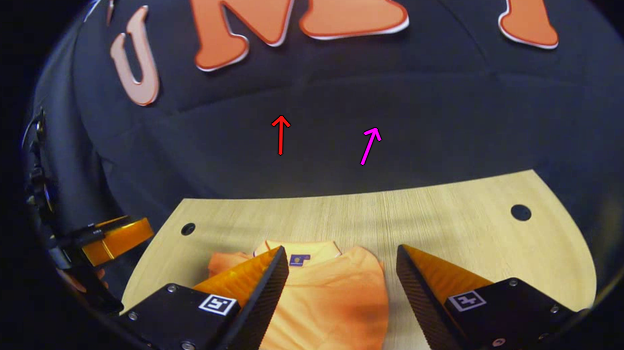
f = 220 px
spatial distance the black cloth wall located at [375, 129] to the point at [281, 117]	18.0 cm.
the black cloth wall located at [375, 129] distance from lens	37.9 cm.
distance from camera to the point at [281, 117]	39.8 cm.
